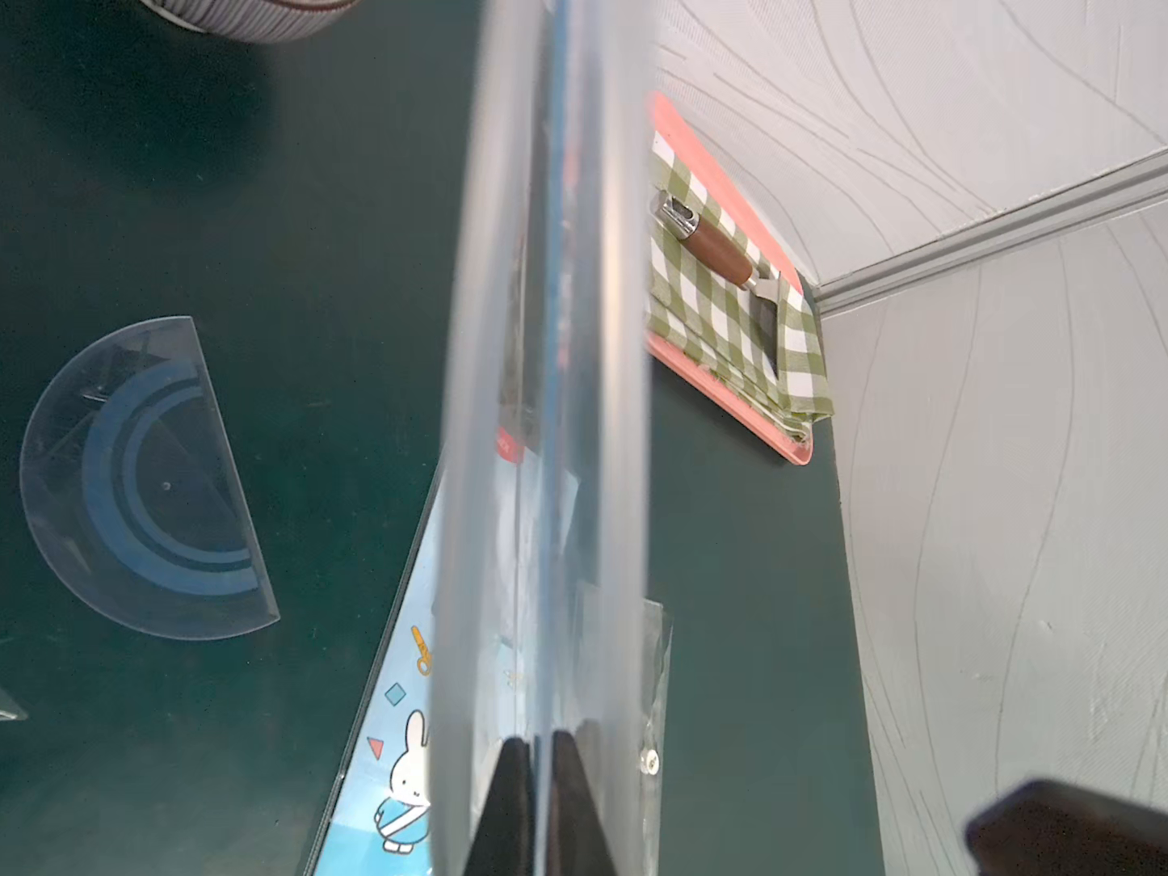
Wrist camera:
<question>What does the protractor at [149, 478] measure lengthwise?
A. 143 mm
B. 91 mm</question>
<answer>B</answer>
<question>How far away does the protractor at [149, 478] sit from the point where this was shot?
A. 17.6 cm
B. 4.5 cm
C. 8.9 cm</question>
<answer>A</answer>
